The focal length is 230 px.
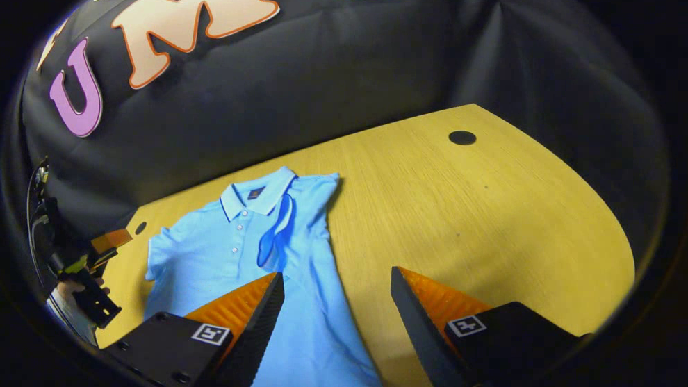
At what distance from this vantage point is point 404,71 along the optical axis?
1.295 ft

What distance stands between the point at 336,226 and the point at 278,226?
8.0 cm

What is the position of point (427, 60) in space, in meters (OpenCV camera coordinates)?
(0.191, -0.327, 0.384)

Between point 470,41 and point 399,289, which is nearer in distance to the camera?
point 399,289

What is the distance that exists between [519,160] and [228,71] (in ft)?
1.789

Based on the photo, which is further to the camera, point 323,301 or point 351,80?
point 351,80

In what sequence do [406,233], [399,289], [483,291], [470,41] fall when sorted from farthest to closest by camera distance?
[470,41] > [406,233] > [483,291] > [399,289]

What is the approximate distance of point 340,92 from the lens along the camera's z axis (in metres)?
0.404

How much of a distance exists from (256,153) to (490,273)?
486 mm

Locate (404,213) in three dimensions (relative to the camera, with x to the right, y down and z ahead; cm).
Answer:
(7.6, 3.0, 27.4)

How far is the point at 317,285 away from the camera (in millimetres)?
218

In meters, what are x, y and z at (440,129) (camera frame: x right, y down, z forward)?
(0.197, -0.142, 0.401)

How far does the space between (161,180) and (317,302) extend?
54.1cm

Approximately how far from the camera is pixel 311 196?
0.320 metres

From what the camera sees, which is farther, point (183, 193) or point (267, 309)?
point (183, 193)

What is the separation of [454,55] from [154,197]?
91.7 cm

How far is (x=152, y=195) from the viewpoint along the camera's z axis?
0.470 m

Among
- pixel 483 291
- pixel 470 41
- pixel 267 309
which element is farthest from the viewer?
pixel 470 41

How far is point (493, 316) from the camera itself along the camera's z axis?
0.067 meters

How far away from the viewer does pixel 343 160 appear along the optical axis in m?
0.404

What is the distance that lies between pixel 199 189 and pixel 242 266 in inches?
12.69

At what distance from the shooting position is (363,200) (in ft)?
1.026

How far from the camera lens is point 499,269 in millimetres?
178
